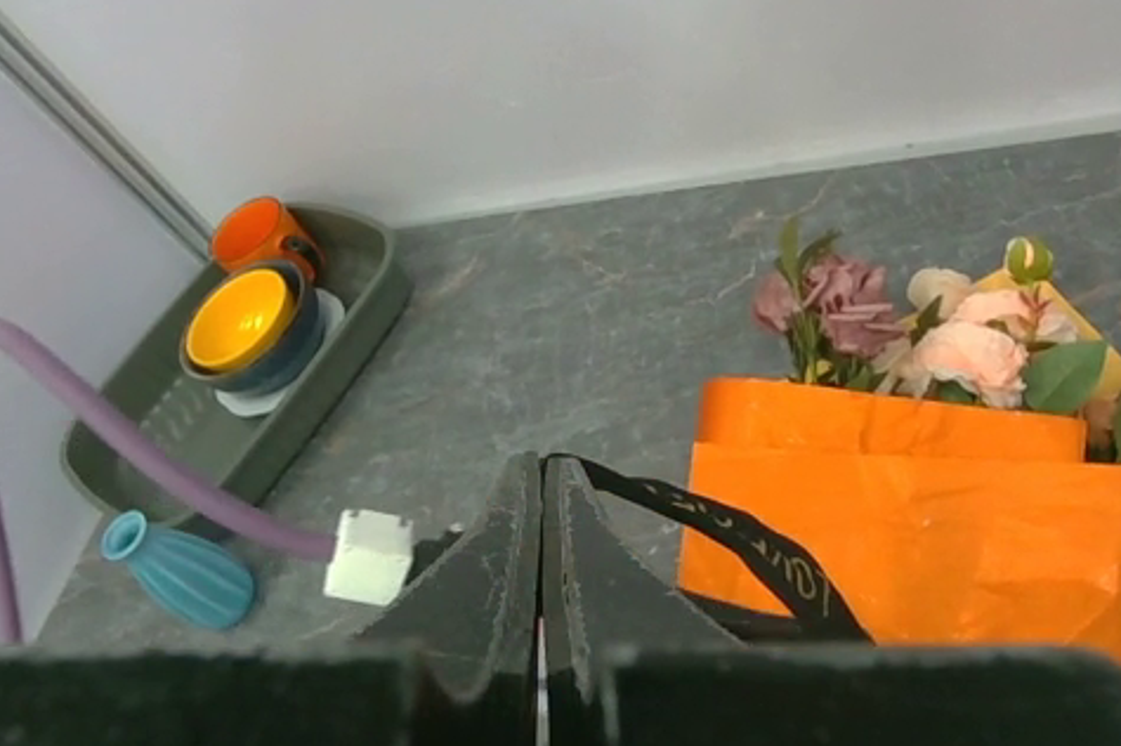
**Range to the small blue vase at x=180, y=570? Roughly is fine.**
~68 centimetres

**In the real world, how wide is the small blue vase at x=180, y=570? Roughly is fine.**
~5 centimetres

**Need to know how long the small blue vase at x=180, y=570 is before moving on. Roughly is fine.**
~12 centimetres

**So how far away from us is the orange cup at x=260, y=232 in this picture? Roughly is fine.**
~92 centimetres

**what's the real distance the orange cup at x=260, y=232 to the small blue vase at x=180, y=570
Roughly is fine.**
~37 centimetres

